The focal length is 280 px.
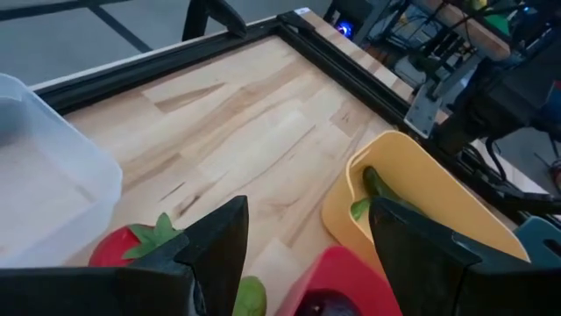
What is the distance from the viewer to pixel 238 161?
321mm

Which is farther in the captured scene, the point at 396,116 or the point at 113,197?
the point at 396,116

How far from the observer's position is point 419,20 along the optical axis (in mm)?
2658

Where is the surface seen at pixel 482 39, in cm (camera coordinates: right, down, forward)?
(99.8, -61.2, 140.6)

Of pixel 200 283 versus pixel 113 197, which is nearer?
pixel 200 283

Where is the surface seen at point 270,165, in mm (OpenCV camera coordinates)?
(-15, 5, 337)

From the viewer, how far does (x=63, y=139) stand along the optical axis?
0.684ft

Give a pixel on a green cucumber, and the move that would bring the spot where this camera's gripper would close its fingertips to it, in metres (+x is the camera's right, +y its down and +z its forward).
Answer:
(252, 298), offset (-0.033, 0.082, 0.100)

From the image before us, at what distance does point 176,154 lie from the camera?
0.295 metres

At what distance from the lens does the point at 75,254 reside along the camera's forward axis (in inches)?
8.26

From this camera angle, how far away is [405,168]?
35.2cm

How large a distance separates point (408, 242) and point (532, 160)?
135.86 inches

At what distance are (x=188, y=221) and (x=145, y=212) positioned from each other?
36 mm

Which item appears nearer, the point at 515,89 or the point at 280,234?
the point at 280,234

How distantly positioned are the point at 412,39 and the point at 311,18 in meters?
2.464

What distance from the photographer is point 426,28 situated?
8.571ft

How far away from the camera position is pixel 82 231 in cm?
21.5

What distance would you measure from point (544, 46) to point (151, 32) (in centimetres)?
191.7
